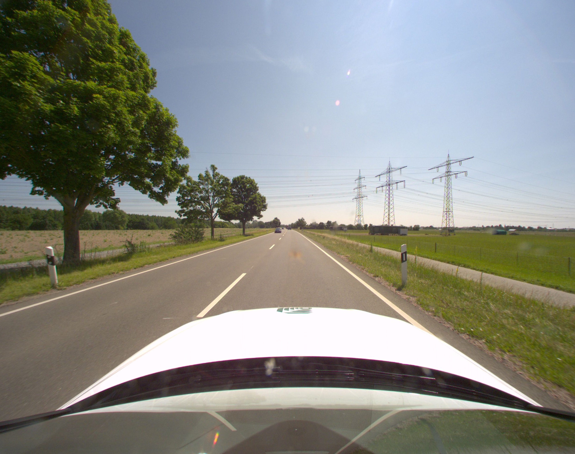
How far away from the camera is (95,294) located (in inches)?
198

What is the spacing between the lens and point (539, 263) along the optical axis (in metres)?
13.0

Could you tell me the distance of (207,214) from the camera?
23854 mm

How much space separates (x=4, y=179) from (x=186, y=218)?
16.5 metres

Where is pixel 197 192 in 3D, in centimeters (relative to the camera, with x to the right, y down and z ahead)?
(-978, -345, 2229)

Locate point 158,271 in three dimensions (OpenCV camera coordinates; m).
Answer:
(-4.70, 1.59, 7.57)

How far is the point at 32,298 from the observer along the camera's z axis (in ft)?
15.6

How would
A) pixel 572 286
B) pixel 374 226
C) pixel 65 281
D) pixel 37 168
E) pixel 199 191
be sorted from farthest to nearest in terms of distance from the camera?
pixel 374 226, pixel 199 191, pixel 572 286, pixel 37 168, pixel 65 281

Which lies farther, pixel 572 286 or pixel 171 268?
pixel 572 286

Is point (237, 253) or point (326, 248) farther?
point (326, 248)

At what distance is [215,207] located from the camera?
26600 mm

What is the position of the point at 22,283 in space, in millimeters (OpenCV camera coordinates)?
(-7484, 1586, 5974)

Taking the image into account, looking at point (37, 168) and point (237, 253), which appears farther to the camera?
point (237, 253)

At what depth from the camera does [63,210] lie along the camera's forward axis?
29.3 feet

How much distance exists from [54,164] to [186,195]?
15.5 metres

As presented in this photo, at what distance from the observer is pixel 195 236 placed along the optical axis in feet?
66.7

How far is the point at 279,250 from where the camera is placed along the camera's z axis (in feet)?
45.7

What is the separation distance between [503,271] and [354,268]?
35.8 ft

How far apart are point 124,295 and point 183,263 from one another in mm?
4534

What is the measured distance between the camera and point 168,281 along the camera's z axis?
616 centimetres

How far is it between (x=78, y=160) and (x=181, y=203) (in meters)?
14.5

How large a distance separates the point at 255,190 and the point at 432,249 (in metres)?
29.6

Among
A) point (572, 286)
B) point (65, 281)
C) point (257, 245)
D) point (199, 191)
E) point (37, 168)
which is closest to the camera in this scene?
point (65, 281)
